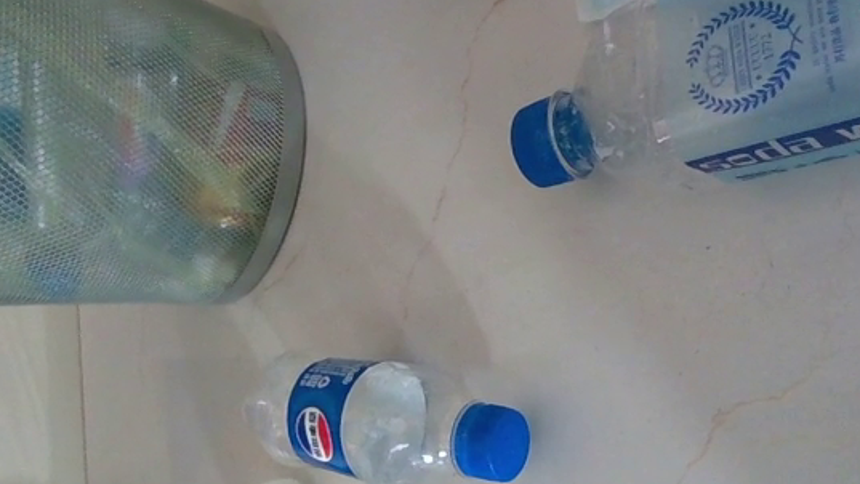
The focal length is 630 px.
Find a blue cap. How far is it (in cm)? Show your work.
Position in the image: (490, 435)
Opposite edges: (453, 436), (528, 448)
Apparent span = sqrt((528 - 453)^2 + (448 - 436)^2) = 76 px
Physical span: about 3.2 cm
Distance from the camera = focal length * physical span / apparent span = 630 * 3.2 / 76 = 26.5 cm
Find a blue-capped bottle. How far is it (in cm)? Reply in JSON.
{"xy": [767, 63], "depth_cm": 15.8}
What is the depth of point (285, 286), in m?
0.423
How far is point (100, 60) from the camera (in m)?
0.320
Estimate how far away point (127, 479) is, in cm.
61.8
